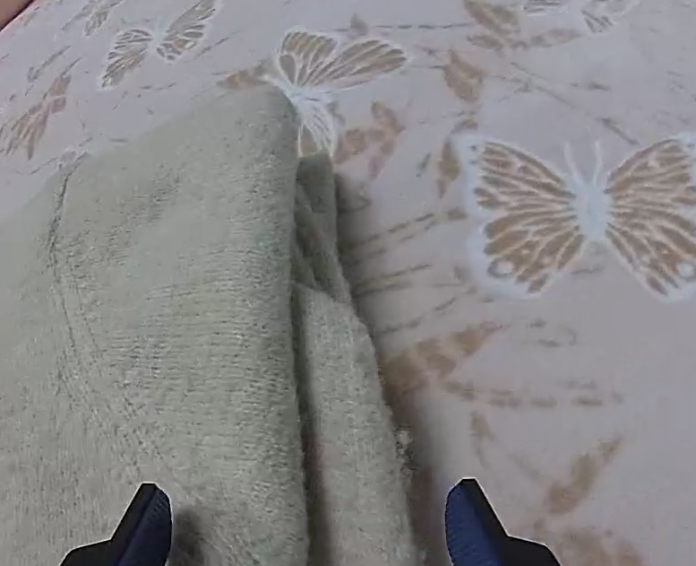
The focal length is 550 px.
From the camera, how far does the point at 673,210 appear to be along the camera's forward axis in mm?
198

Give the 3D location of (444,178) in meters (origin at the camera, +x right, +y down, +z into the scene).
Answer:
(0.043, -0.047, 0.244)

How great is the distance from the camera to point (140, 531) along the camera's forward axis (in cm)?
9.5

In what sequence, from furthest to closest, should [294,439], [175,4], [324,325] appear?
[175,4] > [324,325] > [294,439]

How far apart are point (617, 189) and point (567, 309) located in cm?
6.2

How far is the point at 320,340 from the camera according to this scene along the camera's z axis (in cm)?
15.8

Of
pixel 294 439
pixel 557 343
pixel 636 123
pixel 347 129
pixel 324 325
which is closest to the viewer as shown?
pixel 294 439

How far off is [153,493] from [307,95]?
0.256 meters

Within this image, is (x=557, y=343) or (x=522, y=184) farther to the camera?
(x=522, y=184)

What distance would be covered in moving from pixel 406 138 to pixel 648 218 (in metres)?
0.120

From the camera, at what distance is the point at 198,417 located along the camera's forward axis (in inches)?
5.46

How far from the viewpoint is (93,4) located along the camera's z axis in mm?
568

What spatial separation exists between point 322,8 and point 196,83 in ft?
0.341

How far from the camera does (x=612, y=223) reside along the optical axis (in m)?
0.205

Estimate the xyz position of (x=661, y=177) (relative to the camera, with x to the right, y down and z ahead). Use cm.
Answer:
(13.4, -4.9, 20.9)

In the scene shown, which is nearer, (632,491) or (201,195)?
(632,491)

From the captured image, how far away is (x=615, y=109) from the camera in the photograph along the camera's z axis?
0.773 feet

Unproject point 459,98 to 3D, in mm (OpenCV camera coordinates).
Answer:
(57, -95, 270)

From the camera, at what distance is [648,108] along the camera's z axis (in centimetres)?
23.0

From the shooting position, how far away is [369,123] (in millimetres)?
280

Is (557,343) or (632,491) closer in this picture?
(632,491)

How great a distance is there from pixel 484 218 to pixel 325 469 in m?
0.131
